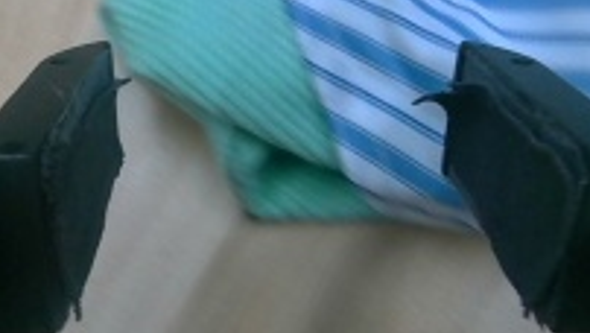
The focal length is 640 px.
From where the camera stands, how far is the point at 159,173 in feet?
0.459

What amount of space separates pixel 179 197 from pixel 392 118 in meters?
0.051

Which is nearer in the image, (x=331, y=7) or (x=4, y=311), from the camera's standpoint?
(x=4, y=311)

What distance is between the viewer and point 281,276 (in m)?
0.132

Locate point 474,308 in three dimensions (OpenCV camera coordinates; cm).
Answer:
(3.4, 2.7, 12.9)

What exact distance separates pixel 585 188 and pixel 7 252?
6.6 cm

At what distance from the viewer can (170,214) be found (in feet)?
0.449

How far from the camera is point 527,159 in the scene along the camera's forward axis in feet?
0.257

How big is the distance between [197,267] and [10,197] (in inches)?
2.52

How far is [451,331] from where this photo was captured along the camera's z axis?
0.128m

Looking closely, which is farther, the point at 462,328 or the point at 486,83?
the point at 462,328

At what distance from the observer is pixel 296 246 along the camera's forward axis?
0.134 meters

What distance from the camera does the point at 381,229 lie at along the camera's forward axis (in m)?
0.135

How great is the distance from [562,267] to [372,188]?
0.170 feet

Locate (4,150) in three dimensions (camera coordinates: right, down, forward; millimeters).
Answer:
(-34, -2, 72)

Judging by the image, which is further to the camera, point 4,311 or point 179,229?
point 179,229

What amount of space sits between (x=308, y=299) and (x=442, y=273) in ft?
0.089

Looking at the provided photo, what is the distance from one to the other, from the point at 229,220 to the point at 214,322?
0.021m

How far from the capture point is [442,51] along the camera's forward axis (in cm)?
11.5

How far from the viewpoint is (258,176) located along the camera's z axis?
0.442ft

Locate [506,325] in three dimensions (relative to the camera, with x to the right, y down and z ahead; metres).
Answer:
(0.040, 0.030, 0.128)
